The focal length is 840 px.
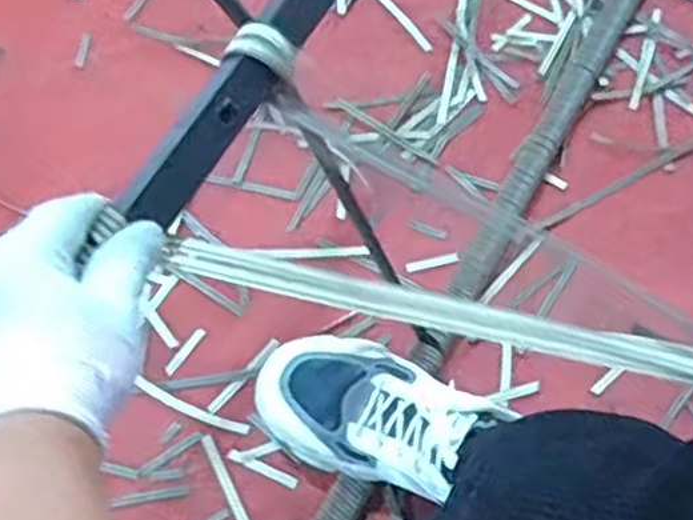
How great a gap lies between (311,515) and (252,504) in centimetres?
4.9

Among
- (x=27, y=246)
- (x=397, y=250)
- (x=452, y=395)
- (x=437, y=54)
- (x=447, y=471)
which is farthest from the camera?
(x=437, y=54)

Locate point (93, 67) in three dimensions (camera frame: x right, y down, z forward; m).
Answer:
(-0.246, -0.189, 0.836)

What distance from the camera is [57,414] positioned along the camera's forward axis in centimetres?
29.6

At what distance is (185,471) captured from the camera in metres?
0.699

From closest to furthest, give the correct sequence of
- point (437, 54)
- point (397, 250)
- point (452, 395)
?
point (452, 395) → point (397, 250) → point (437, 54)

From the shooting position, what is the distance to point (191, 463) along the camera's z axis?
70.3cm

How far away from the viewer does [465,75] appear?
2.785ft

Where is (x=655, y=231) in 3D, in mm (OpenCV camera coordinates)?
(299, -28, 798)

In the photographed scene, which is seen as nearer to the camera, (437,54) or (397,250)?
(397,250)

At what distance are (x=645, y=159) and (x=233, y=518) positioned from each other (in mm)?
509

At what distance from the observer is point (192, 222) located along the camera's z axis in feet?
2.565

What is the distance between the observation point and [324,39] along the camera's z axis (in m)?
0.861

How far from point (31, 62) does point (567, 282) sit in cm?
56.5

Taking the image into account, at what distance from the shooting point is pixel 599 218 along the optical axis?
2.633ft

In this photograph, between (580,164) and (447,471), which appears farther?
(580,164)

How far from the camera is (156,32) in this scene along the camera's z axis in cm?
85.8

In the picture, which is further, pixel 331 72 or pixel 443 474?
pixel 331 72

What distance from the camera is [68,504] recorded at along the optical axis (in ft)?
0.901

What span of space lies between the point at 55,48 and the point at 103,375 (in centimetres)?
62.4

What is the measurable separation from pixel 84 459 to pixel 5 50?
67.4 centimetres

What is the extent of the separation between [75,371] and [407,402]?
0.350m

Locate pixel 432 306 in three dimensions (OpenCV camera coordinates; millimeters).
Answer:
(43, 23, 413)
